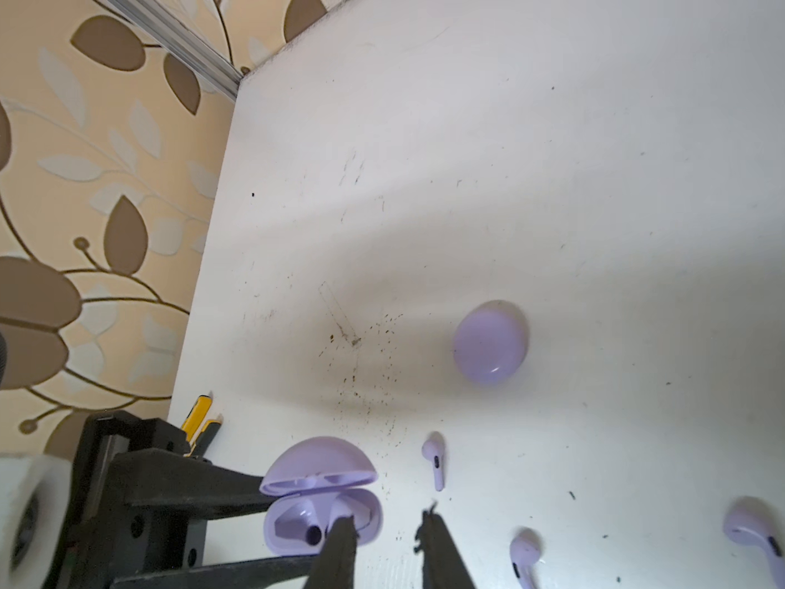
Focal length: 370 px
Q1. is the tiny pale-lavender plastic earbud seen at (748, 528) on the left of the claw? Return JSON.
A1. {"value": false}

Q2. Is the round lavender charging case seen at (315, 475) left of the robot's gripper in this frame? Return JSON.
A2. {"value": true}

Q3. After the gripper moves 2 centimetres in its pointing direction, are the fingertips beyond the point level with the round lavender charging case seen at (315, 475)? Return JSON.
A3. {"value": false}

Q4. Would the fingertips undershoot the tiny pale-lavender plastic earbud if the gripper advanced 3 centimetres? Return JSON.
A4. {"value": true}

